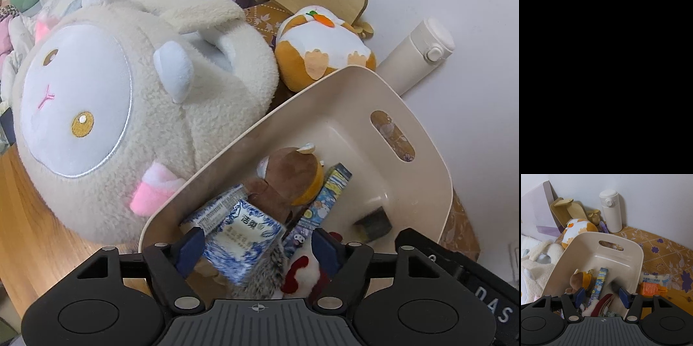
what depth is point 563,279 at 27.2 cm.
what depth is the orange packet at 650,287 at 23.7 cm.
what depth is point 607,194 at 26.6 cm.
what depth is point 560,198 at 40.7 cm.
